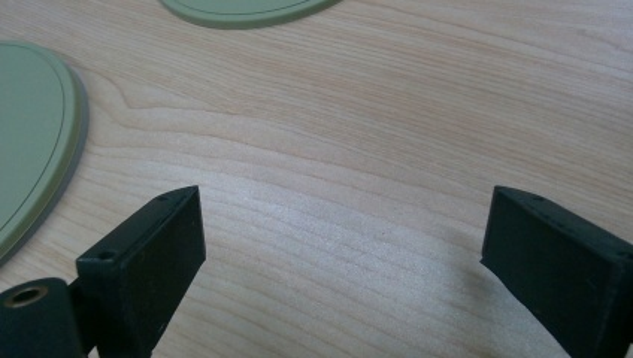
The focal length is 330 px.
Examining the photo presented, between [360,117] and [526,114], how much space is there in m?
0.07

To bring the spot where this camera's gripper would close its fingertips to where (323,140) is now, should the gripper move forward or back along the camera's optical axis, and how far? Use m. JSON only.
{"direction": "forward", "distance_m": 0.028}

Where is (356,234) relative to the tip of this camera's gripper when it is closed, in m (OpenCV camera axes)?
(0.006, 0.014, 0.009)

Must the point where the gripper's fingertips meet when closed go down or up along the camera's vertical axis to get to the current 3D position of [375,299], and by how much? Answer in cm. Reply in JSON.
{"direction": "down", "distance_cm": 3.5}

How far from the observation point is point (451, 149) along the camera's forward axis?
130 mm

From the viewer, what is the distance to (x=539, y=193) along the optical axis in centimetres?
11.8

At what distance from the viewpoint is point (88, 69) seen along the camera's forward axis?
18.2cm

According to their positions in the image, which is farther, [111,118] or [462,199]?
[111,118]

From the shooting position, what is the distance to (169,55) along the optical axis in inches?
6.96

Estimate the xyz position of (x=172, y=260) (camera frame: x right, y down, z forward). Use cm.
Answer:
(-3.3, 1.9, 7.5)

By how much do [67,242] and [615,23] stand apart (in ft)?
0.85

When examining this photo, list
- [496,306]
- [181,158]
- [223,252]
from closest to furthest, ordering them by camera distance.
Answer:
[496,306] → [223,252] → [181,158]

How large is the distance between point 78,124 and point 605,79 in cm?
23.8

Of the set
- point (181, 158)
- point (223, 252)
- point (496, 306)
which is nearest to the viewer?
point (496, 306)

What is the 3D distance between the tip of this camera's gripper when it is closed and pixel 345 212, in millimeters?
15

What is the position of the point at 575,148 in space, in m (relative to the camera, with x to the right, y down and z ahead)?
(0.100, -0.012, 0.123)

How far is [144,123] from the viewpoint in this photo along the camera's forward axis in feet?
0.52

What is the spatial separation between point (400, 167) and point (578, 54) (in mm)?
96

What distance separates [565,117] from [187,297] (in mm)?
163

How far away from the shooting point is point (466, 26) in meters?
0.16

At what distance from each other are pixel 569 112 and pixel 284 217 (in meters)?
0.12

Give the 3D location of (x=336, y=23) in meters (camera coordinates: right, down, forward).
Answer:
(0.011, -0.082, 0.170)

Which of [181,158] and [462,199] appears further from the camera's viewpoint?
[181,158]

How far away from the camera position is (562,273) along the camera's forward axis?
0.07m

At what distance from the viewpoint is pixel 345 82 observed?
0.499ft

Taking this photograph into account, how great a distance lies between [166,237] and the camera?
0.07 m

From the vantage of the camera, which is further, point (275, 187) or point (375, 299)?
point (275, 187)
